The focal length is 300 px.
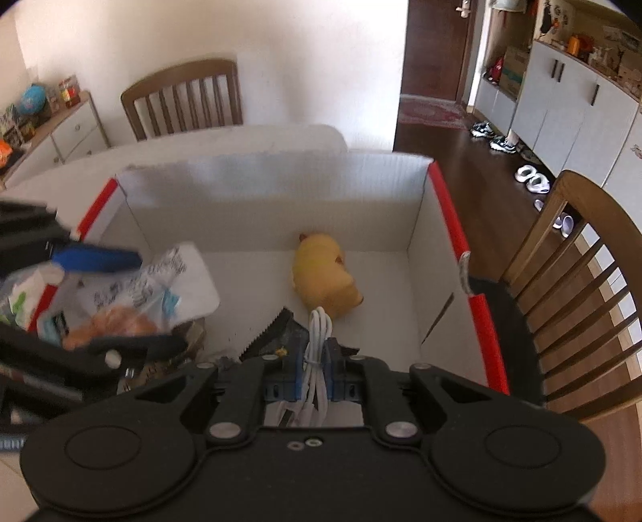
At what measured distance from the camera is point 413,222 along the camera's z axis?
254 mm

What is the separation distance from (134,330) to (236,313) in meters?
0.127

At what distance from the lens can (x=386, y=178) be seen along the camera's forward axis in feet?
0.724

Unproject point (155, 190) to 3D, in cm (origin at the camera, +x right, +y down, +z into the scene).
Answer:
(-14.2, -7.6, 23.1)

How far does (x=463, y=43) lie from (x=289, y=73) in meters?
2.180

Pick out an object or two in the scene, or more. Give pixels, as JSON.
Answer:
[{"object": "coiled white cable", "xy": [319, 341]}]

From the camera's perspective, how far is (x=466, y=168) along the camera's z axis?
167.1 cm

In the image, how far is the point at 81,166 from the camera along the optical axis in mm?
457

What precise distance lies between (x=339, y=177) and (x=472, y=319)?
0.146m

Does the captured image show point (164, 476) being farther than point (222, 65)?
No

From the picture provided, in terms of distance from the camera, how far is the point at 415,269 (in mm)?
251

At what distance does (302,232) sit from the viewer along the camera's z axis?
0.894ft

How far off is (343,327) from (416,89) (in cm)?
284.8

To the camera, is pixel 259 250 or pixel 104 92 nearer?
pixel 259 250

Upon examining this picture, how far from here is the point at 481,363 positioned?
12.3cm

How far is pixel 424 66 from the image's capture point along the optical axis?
6.854 ft

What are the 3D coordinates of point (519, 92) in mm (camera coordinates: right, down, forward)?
(1482, -1325, 1481)

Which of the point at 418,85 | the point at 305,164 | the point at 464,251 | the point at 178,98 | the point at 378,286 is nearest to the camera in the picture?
the point at 464,251
